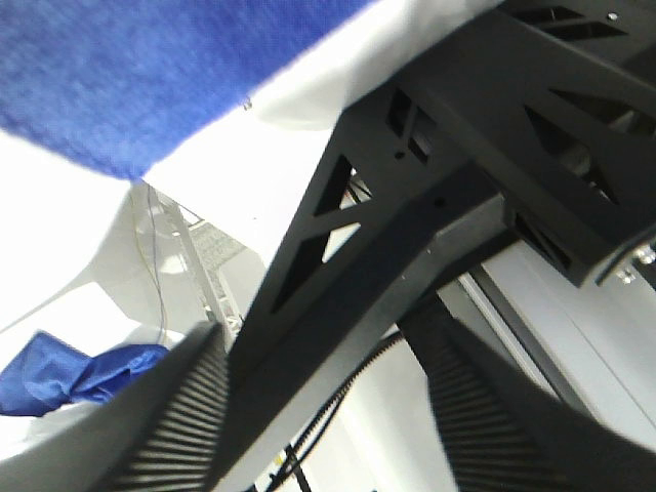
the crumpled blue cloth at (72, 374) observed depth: 68 centimeters
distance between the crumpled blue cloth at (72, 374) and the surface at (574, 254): 66 centimeters
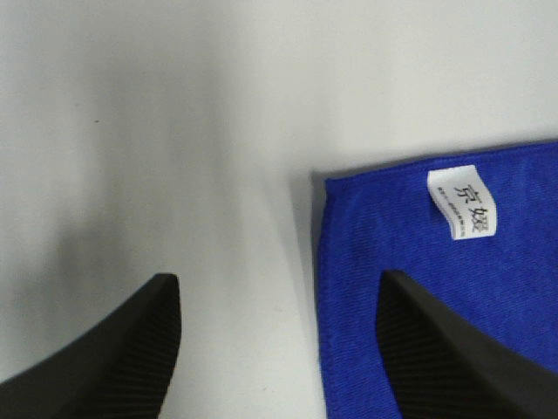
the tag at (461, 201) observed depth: 19 centimeters
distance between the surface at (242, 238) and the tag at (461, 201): 10 centimeters
